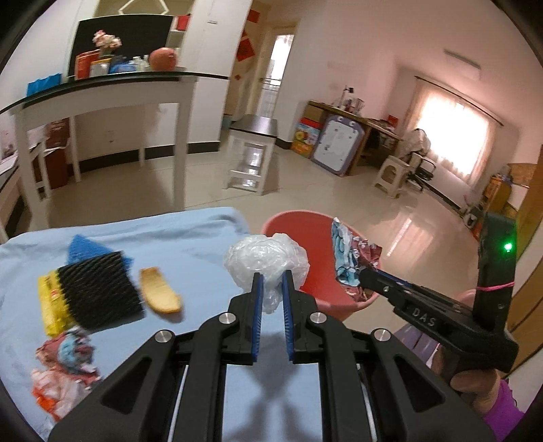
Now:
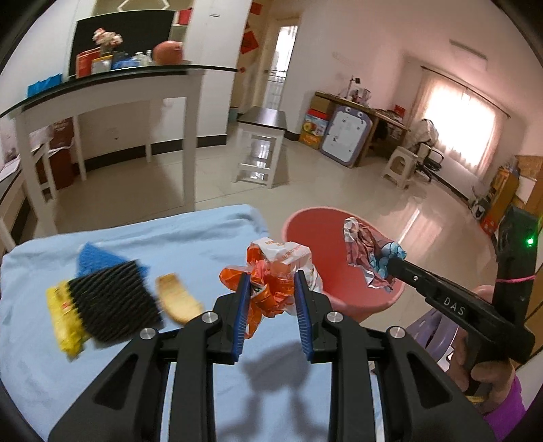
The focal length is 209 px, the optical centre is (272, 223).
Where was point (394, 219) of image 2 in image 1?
[385, 228]
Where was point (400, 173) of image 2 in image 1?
[392, 182]
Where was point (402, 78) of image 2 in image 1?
[396, 88]
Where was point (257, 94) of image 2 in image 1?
[251, 102]
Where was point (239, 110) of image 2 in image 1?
[233, 117]
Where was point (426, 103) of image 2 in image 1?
[419, 113]
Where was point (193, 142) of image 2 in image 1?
[184, 148]
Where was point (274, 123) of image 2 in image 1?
[266, 131]
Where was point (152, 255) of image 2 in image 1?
[137, 249]
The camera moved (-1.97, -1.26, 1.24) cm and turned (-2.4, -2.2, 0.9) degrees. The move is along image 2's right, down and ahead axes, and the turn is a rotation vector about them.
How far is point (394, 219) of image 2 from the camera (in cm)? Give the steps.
Match in image 1: (385, 228)
Lens distortion: too large to triangulate
Depth by eye ≈ 160.3 cm
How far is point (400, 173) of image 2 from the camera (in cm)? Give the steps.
Match in image 1: (392, 182)
Lens distortion: too large to triangulate
Depth by eye ≈ 224.1 cm
